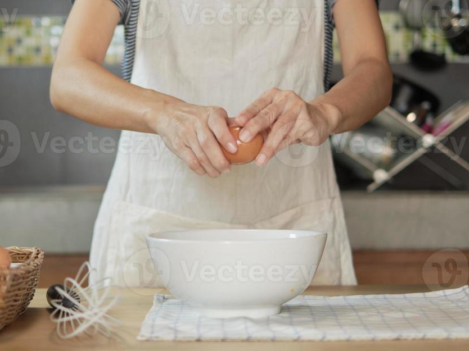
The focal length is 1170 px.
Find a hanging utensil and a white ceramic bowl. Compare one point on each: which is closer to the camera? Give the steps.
Hanging utensil: pixel (418, 5), depth ≈ 285.1 cm
White ceramic bowl: pixel (237, 267), depth ≈ 127.4 cm
Comparison: 127.4 < 285.1
Answer: white ceramic bowl
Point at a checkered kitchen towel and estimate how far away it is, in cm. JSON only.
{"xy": [338, 318], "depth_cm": 131.6}
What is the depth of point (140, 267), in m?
1.748
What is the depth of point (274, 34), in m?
1.853
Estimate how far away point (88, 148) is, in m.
2.926
